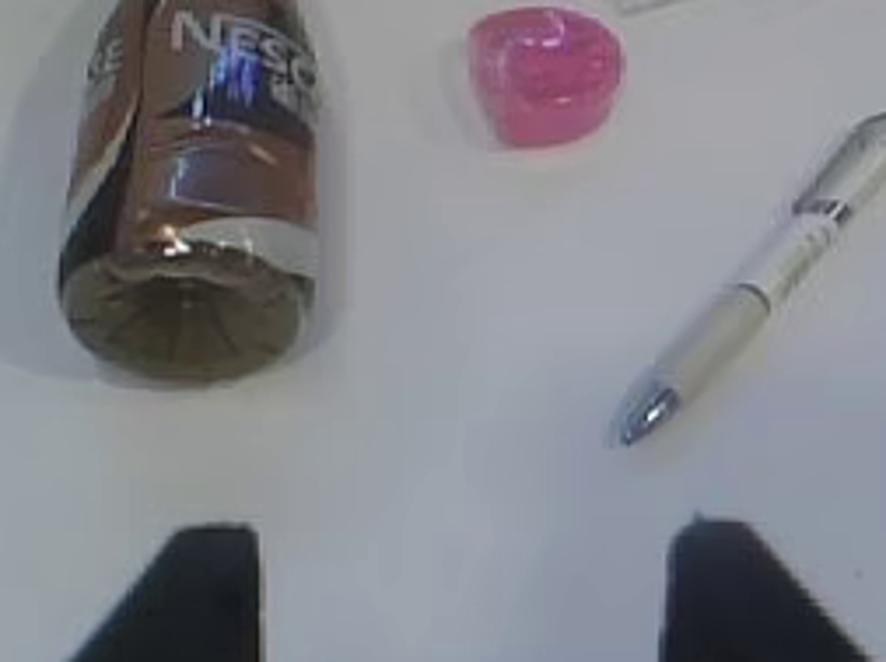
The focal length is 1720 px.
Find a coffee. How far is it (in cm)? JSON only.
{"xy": [201, 113], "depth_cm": 38.8}
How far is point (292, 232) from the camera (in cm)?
38.4
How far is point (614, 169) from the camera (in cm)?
46.6
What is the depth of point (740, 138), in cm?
47.8
